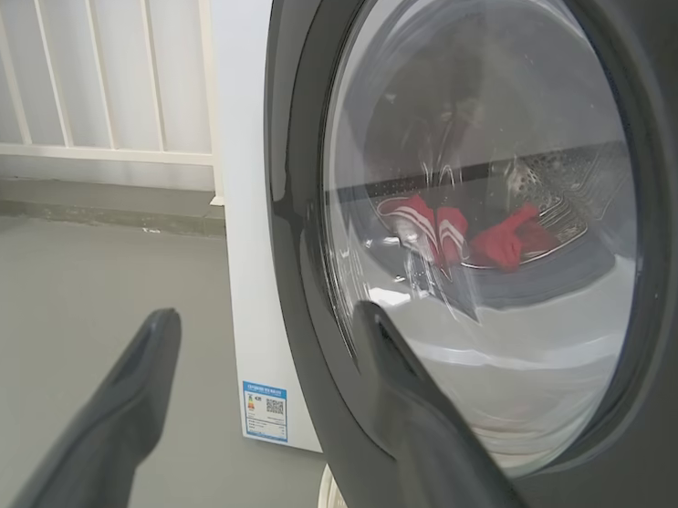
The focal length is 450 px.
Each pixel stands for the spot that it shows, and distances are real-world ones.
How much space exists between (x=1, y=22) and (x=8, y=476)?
44.72 inches

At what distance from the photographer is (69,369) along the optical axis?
766 mm

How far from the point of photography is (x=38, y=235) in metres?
1.245

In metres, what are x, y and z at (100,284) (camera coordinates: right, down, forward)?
(-0.579, 0.077, 1.028)

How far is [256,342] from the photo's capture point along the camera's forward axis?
559 mm

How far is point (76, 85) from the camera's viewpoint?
1130 millimetres

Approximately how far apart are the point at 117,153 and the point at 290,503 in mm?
1043

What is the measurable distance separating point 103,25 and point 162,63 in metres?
0.179

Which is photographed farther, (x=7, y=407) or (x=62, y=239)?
(x=62, y=239)

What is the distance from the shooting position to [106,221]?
1297mm

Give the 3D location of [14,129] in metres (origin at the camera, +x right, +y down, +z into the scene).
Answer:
(-0.985, -0.380, 1.218)

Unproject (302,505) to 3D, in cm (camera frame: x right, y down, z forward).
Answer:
(-4.8, 33.0, 58.9)

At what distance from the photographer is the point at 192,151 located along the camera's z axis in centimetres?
120.6

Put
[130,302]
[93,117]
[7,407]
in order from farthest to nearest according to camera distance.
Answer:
[93,117] > [130,302] > [7,407]

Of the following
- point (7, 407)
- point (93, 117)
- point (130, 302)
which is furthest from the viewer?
point (93, 117)

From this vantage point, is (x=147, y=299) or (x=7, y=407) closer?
(x=7, y=407)

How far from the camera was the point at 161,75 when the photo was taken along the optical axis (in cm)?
109.8

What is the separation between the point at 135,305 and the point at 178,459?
1.430ft

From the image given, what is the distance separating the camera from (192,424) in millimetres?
683

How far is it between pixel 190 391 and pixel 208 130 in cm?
72.3

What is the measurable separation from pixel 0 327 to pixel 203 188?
2.254 ft

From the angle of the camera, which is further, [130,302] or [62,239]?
[62,239]

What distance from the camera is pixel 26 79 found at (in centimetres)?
113.1
